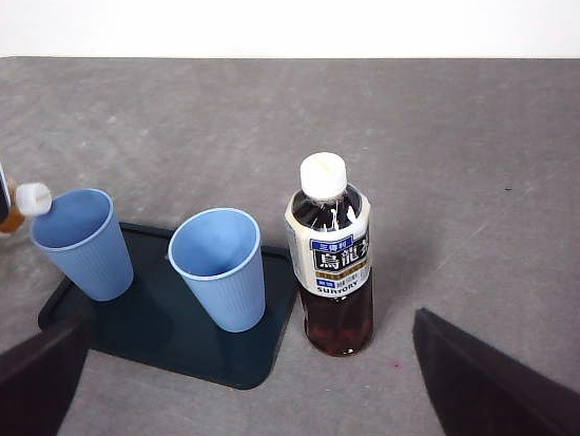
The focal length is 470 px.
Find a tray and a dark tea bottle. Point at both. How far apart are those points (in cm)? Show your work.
Tray: pixel (156, 324), depth ≈ 49.5 cm
Dark tea bottle: pixel (328, 212), depth ≈ 32.4 cm
Gap in the image plane ≈ 19.1 cm
Depth gap = 49.5 − 32.4 = 17.1 cm
Distance = √(gap in the image plane² + depth gap²) = √(19.1² + 17.1²) = 25.6 cm
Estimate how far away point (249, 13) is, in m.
0.795
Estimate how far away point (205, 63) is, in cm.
86.6
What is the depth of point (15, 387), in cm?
9.0
